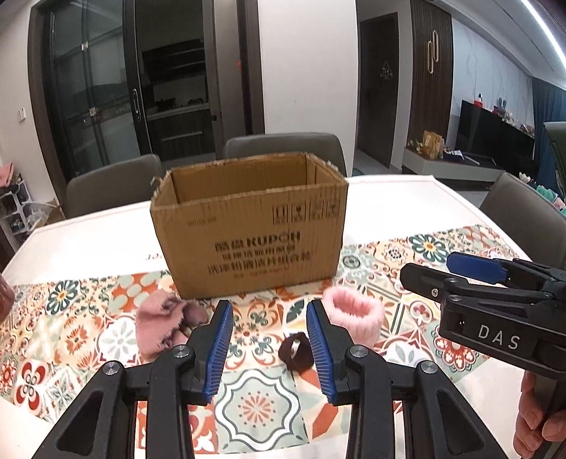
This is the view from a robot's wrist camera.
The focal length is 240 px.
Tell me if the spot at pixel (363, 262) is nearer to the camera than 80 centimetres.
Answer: yes
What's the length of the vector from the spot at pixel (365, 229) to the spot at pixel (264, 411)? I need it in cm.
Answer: 37
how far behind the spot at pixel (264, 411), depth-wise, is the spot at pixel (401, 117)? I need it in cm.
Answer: 215
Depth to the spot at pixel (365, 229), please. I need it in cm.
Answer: 46
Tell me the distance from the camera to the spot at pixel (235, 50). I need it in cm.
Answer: 119
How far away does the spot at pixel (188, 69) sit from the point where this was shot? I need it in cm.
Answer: 262
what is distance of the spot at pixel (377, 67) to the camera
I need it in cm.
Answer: 255
